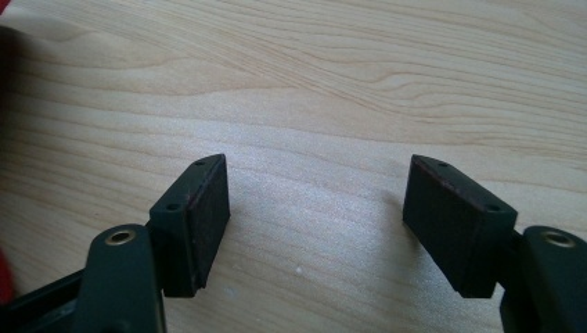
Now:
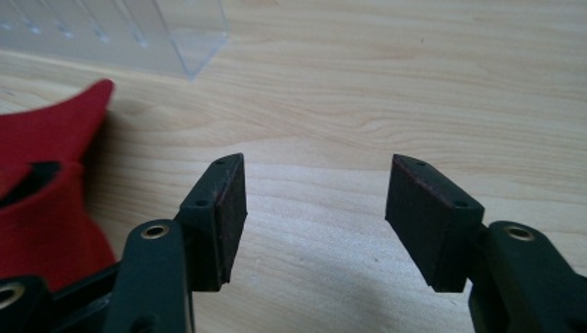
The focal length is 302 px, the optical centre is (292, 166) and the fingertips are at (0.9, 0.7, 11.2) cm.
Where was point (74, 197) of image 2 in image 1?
out of view
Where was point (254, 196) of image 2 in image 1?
[231, 170]
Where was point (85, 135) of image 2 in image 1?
out of view
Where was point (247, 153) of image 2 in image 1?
[222, 107]
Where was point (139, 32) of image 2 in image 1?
out of view
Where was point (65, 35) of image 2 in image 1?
out of view
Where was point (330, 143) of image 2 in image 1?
[338, 101]
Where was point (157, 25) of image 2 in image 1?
out of view
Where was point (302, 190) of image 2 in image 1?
[299, 165]
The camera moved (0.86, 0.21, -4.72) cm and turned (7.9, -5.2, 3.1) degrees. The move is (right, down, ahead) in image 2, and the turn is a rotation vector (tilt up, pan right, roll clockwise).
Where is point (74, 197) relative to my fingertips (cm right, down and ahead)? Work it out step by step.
Match in image 1: out of view, so can't triangulate
Estimated depth ≈ 13.7 cm
Right of the camera = (x - centre x) * depth / focal length = (74 - 292) * 13.7 / 302 = -9.9 cm
Down from the camera = (y - centre y) * depth / focal length = (197 - 166) * 13.7 / 302 = 1.4 cm
Offset = (right, down, depth) - fingertips = (-9.9, 1.4, 13.7) - (0.9, 0.7, 11.2) = (-10.8, 0.7, 2.5) cm
Would closing now pinch that exact spot? no
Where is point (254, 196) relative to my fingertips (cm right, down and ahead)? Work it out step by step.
Match in image 1: (231, 170)
Lens distortion: small
Without the rotation = (231, 170) rotated by (-7.9, 5.2, -3.1) degrees = (260, 214)
Shift in y = 214 - 196 = 18 px
Pixels from centre = 214 - 166 = 48 px
Depth = (focal length * move down - pixels from centre * move ahead) / shift = (302 * 0.21 - 48 * (-4.72)) / 18 = (63.42 - (-226.56)) / 18 = 289.98 / 18 = 16.1 cm
Right of the camera = (x - centre x) * depth / focal length = (254 - 292) * 16.1 / 302 = -2.0 cm
Down from the camera = (y - centre y) * depth / focal length = (196 - 166) * 16.1 / 302 = 1.6 cm
Offset = (right, down, depth) - fingertips = (-2.0, 1.6, 16.1) - (0.9, 0.7, 11.2) = (-2.9, 0.9, 4.9) cm
Would closing now pinch that exact spot? no
